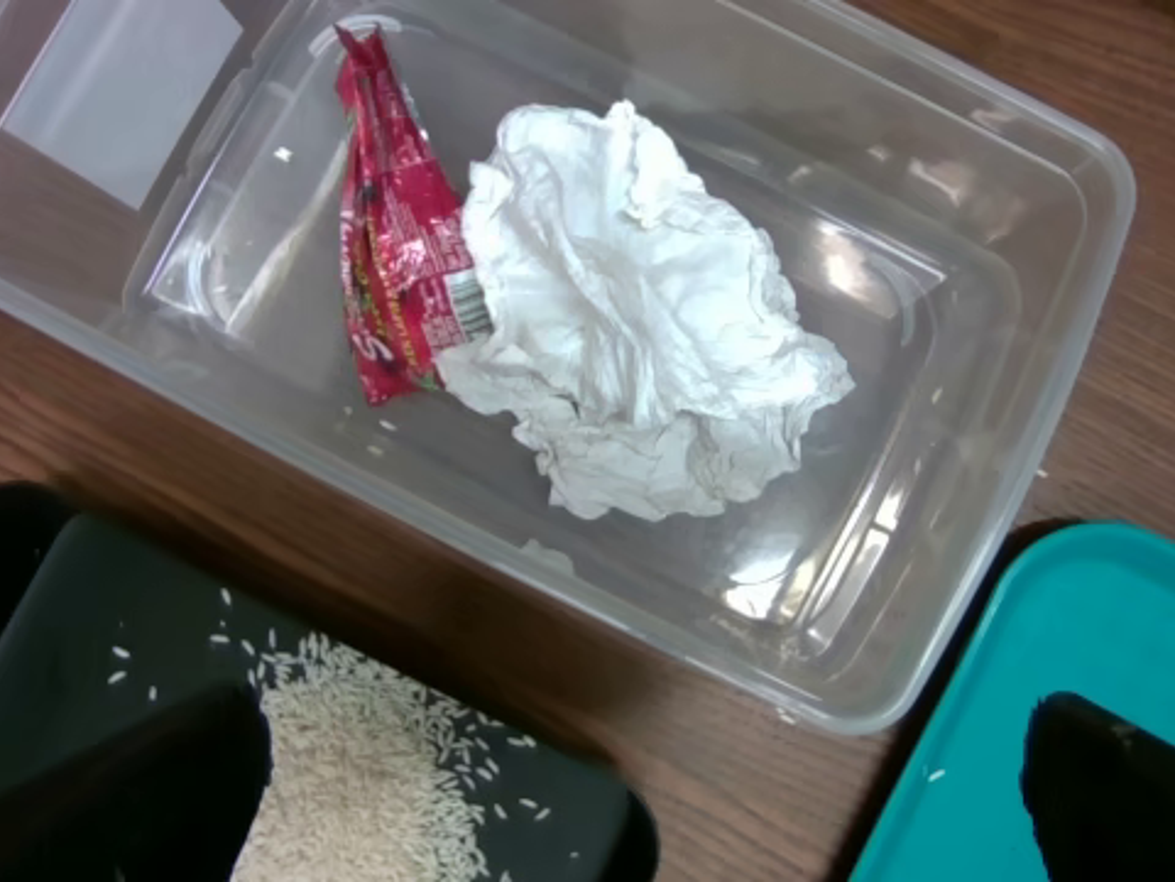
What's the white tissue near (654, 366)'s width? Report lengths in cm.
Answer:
My estimate is 11.5 cm.
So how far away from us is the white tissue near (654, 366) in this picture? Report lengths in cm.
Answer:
About 28.8 cm from the camera.
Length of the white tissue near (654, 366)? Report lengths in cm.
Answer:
It's about 16.3 cm long.
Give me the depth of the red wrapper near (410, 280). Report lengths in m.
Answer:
The camera is 0.297 m from the red wrapper near (410, 280).
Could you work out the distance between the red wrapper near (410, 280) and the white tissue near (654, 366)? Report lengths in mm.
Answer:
roughly 98 mm
